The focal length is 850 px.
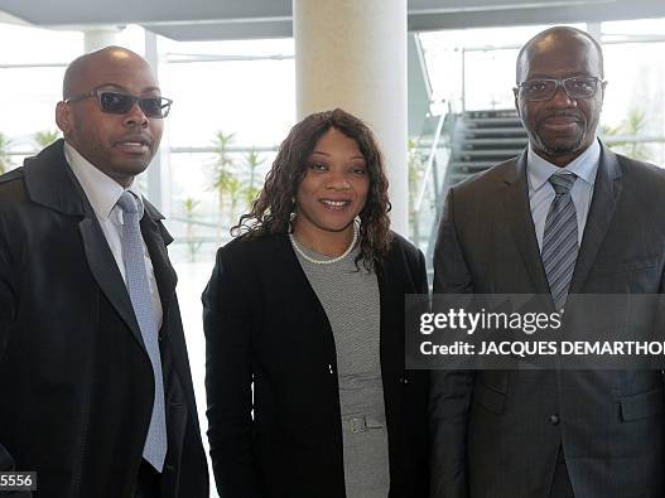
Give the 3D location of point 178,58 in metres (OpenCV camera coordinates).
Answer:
(-2.24, -2.78, 12.37)

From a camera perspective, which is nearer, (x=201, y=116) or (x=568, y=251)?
(x=568, y=251)

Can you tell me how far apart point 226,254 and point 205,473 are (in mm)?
617

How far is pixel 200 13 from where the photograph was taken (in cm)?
917

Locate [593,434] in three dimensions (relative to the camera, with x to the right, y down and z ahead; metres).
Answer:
(0.67, 0.48, 2.18)

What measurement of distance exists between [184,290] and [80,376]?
10.7m

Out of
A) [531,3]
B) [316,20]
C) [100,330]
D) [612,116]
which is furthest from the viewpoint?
[612,116]

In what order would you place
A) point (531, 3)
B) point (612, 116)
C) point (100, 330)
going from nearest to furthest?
point (100, 330) < point (531, 3) < point (612, 116)

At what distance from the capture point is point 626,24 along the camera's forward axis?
11.3 meters

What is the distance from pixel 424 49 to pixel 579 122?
985 cm

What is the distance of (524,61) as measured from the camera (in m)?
2.30

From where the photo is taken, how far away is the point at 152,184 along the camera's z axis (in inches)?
507

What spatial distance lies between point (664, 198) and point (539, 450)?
0.73m

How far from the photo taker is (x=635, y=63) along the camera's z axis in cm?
1190

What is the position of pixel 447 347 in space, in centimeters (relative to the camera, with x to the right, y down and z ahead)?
(32, 28, 237)

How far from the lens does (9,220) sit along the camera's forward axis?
1.91 metres

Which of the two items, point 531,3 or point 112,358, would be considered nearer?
point 112,358

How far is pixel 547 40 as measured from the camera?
2258 millimetres

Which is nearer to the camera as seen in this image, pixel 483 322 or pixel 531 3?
pixel 483 322

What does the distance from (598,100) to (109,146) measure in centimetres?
129

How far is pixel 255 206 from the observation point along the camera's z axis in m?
2.52

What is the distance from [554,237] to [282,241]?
2.48ft

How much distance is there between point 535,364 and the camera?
2244 mm
